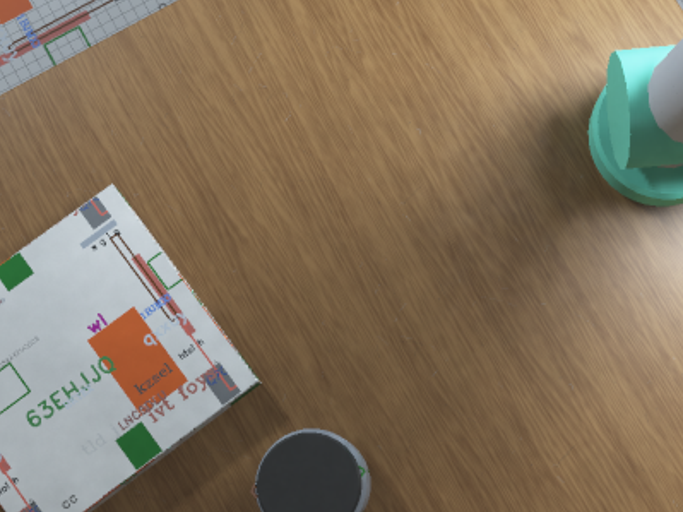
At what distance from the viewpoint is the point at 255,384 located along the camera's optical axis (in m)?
1.065

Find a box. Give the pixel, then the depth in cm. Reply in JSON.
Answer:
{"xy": [74, 367], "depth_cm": 106.9}

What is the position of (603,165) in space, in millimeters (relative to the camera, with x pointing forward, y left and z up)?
(1071, -226, 79)

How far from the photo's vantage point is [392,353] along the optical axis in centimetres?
108.0

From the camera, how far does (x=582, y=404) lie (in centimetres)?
106.2

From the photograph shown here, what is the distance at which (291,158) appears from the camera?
1.116m

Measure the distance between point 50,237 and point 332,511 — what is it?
35.0 cm

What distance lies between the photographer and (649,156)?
981mm

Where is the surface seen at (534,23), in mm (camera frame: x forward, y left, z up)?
(1126, -175, 211)

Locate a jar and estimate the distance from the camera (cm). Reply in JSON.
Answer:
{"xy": [312, 485], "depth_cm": 95.4}

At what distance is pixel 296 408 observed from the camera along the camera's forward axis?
1.076 metres

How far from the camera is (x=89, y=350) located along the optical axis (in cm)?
107.1

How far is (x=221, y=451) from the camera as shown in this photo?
1.073 meters
